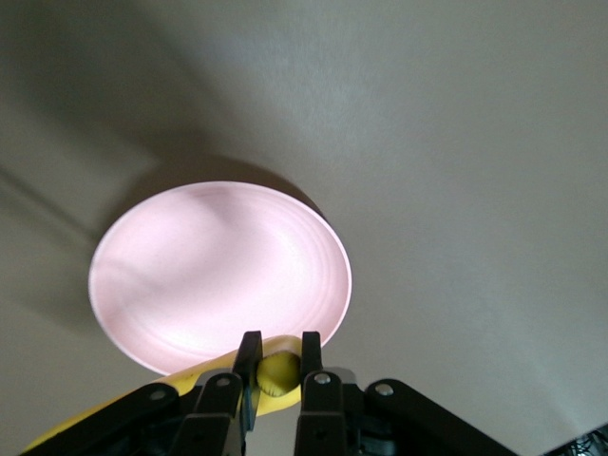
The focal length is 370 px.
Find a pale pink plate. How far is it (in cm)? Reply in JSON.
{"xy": [219, 270], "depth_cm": 29.2}
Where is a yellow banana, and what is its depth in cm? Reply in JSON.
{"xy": [283, 373], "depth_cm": 14.0}
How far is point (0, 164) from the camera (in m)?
0.237
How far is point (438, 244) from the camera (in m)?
0.322
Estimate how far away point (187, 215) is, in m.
0.261
